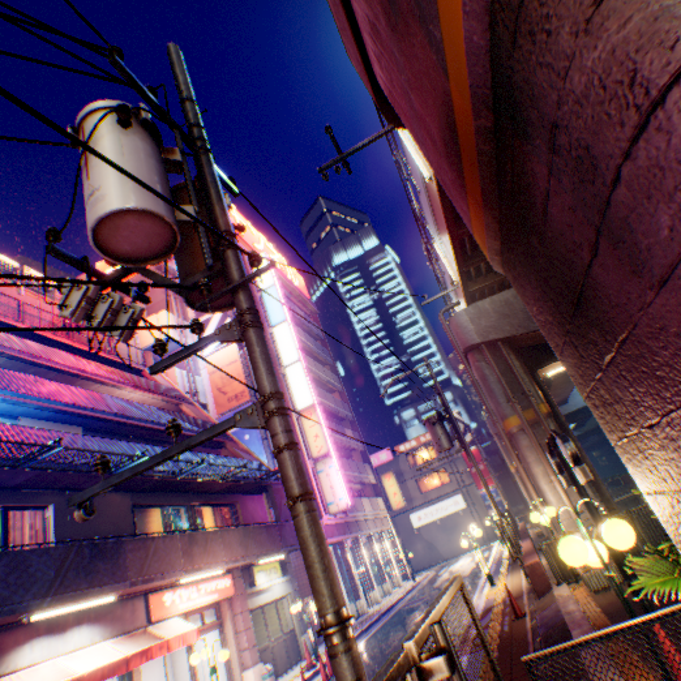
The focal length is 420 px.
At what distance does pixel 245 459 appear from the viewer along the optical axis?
20619 millimetres

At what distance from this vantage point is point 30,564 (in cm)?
919

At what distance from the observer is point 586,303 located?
2.34 metres

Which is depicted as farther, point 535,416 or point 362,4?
point 535,416

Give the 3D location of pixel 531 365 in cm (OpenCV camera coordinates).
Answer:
(706, 96, 1495)

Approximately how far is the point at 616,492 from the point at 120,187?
4161 centimetres

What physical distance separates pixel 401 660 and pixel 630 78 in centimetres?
248

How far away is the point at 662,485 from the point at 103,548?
12.3m

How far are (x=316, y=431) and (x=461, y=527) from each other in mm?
25408

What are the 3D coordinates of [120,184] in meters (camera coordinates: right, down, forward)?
(-2.04, -1.45, 4.09)

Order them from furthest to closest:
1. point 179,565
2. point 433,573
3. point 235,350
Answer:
point 433,573 > point 235,350 > point 179,565

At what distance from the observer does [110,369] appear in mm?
21027

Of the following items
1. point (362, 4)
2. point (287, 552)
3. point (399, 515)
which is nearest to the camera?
point (362, 4)

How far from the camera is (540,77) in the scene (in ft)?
5.70

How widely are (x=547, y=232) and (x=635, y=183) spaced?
1003 mm

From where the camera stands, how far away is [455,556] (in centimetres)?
4065

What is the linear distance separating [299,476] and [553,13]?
3164mm

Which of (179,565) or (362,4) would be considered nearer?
(362,4)

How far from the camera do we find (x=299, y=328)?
3846 centimetres

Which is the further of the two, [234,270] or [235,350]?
[235,350]

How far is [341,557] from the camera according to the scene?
25723mm

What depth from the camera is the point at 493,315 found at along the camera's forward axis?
578 inches

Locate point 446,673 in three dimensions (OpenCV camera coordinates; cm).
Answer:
(50, 157, 188)
